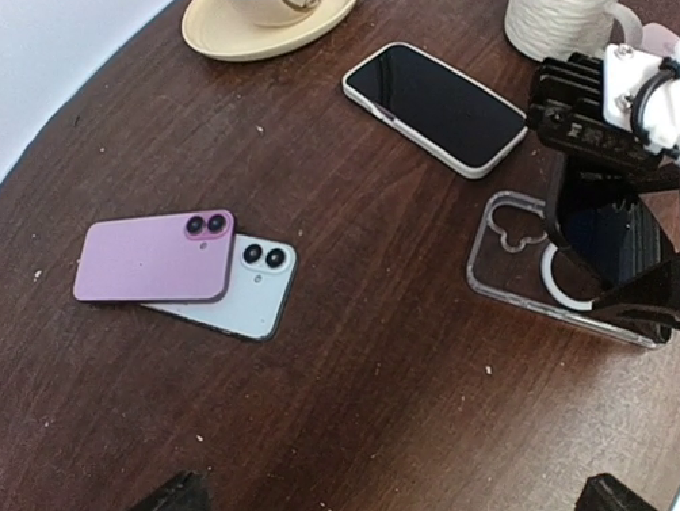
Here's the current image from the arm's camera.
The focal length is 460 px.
<question>With a barrier placed midway between the white mug seen at <562, 8> and the purple phone seen at <159, 256>, which side of it in the image, right or left, would the arm reach to grab the purple phone seen at <159, 256>?</question>
<answer>left</answer>
<question>Would a rightward sideways sweep of the gripper, in the camera's view, be the direction that could clip the purple phone seen at <159, 256>?</question>
<answer>no</answer>
<question>Where would the white mug seen at <562, 8> land, top or bottom, once the image is given a quarter-turn clockwise?</question>
<answer>bottom</answer>
<question>If you spun the picture half a turn, which of the purple phone seen at <159, 256> or the white mug seen at <562, 8> would sit lower in the frame?</question>
<answer>the white mug</answer>
